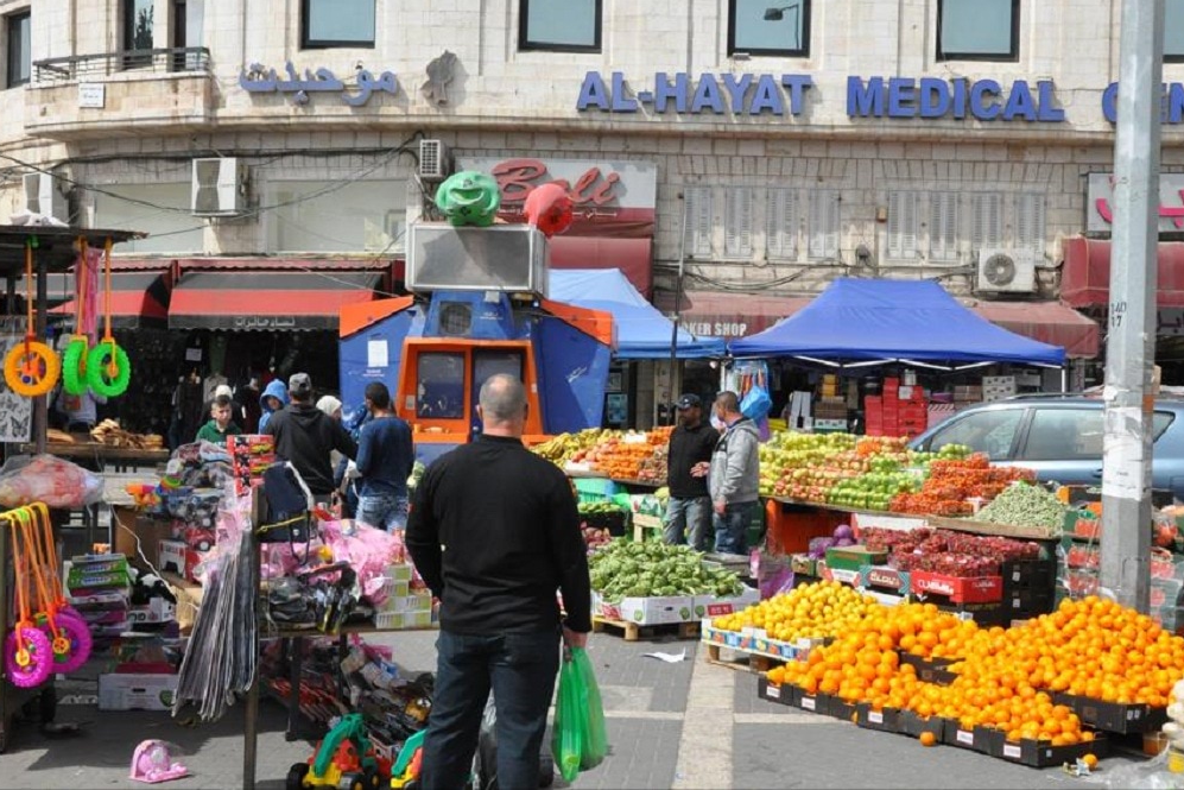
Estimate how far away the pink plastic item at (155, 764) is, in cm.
692.6
